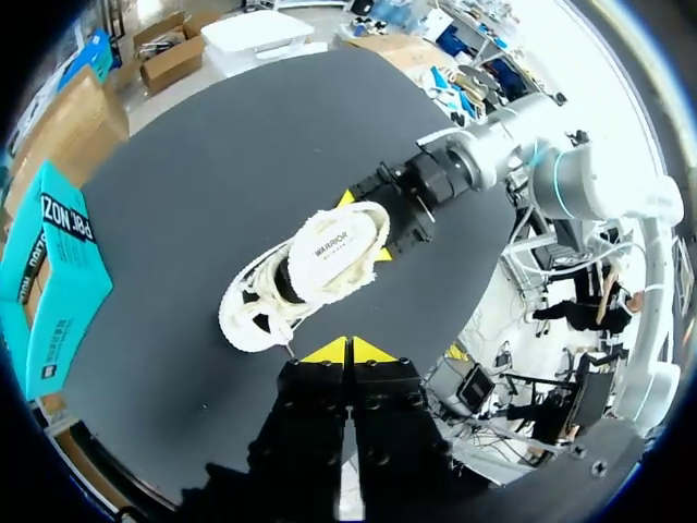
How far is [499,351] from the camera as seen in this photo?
57.01 inches

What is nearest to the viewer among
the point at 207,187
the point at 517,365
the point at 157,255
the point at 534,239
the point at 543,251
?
the point at 157,255

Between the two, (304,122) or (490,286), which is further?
(490,286)

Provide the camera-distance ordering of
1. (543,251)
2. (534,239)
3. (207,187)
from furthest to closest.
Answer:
1. (543,251)
2. (534,239)
3. (207,187)

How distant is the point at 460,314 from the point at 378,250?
8.89 inches

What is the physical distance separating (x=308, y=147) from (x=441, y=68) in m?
1.256

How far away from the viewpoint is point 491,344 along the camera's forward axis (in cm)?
142.5

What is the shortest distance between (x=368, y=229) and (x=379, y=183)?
0.225 feet

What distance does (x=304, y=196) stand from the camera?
1.087 feet

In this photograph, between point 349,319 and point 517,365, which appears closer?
point 349,319

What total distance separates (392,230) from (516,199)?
6.422 ft

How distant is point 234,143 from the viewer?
308 millimetres

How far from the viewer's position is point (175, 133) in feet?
0.899

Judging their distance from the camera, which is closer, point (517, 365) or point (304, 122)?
point (304, 122)

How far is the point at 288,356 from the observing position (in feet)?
0.924

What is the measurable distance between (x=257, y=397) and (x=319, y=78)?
1.973 feet

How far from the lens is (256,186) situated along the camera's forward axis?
0.310 m

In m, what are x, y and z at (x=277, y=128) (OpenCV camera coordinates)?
(-0.126, -0.221, 0.337)

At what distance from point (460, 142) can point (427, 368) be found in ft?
1.168

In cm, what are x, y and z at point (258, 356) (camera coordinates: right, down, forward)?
(-12.3, 13.4, 26.9)

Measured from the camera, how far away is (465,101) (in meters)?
0.839

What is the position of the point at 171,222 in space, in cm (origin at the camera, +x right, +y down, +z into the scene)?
(-26.0, -4.9, 25.7)

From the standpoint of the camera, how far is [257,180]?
311mm
